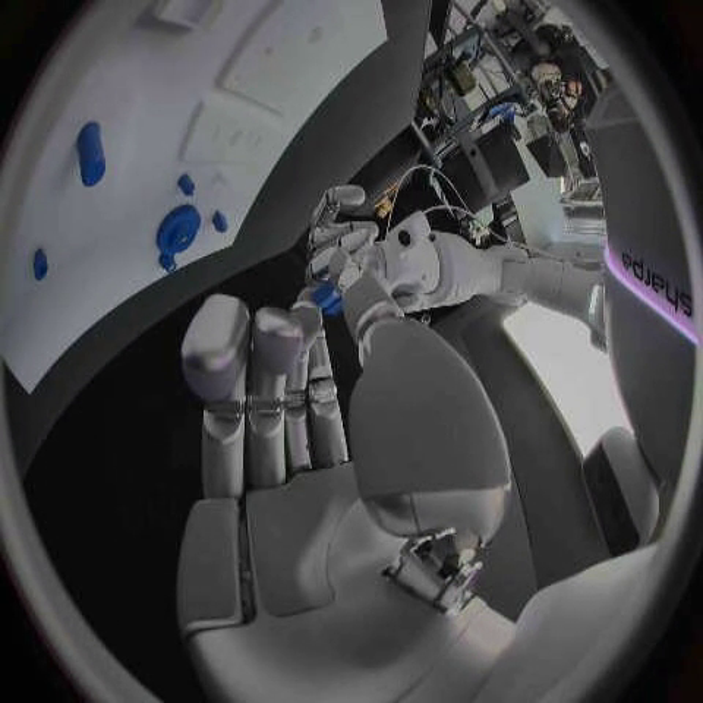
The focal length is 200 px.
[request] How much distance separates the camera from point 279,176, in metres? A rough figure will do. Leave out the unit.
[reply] 0.28
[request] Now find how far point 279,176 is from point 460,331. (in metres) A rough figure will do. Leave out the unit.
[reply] 2.50
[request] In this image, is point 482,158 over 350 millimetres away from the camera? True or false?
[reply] True.
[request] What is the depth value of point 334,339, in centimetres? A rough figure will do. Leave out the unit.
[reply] 136
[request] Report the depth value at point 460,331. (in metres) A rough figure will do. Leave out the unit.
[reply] 2.23
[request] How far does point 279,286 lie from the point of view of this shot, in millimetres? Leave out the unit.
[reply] 1091
